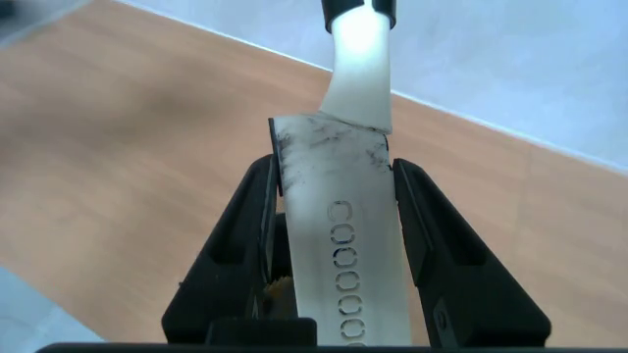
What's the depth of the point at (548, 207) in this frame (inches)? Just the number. 20.6
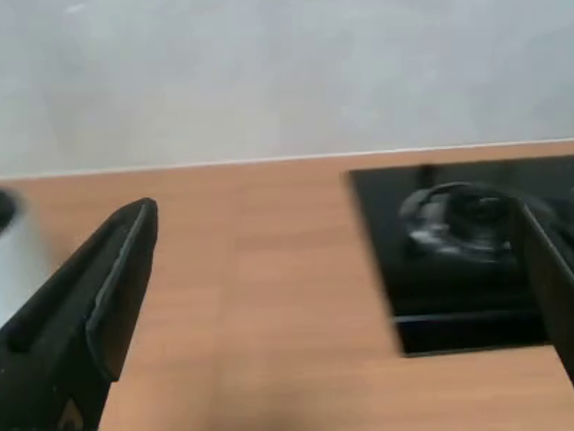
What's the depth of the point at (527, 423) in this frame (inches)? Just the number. 16.4
